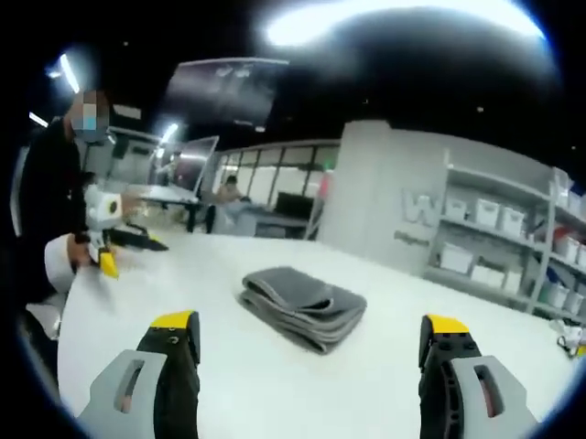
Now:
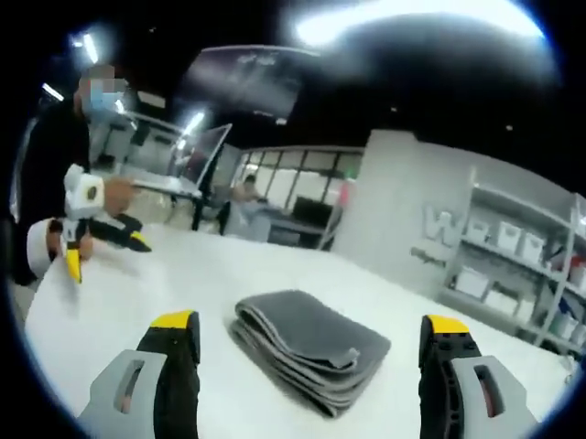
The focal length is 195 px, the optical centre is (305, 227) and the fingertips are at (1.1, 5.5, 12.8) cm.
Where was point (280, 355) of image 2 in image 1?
[280, 308]
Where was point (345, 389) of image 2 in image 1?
[332, 328]
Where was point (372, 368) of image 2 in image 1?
[354, 315]
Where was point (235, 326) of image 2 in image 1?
[244, 295]
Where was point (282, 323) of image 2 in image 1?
[280, 289]
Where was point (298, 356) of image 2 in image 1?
[294, 307]
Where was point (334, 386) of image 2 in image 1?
[323, 324]
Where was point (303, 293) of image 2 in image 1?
[295, 269]
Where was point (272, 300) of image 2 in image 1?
[271, 274]
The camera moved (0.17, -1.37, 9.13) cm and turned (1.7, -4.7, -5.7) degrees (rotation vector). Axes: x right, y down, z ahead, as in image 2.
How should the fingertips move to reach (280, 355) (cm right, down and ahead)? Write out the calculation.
Same point in image 1: (280, 308)
Lens distortion: too large to triangulate
Depth ≈ 17.8 cm
Right of the camera ≈ -2.8 cm
Down from the camera ≈ 14.0 cm
From the fingertips = (right, down, depth) - fingertips = (-2.8, 14.0, 17.8) - (1.1, 5.5, 12.8) = (-3.9, 8.5, 5.0) cm
Is that point where the fingertips would close? no
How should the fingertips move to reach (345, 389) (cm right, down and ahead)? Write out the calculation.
Same point in image 1: (332, 328)
Lens distortion: too large to triangulate
Depth ≈ 14.9 cm
Right of the camera ≈ 4.2 cm
Down from the camera ≈ 17.2 cm
From the fingertips = (right, down, depth) - fingertips = (4.2, 17.2, 14.9) - (1.1, 5.5, 12.8) = (3.1, 11.7, 2.1) cm
Is that point where the fingertips would close? no
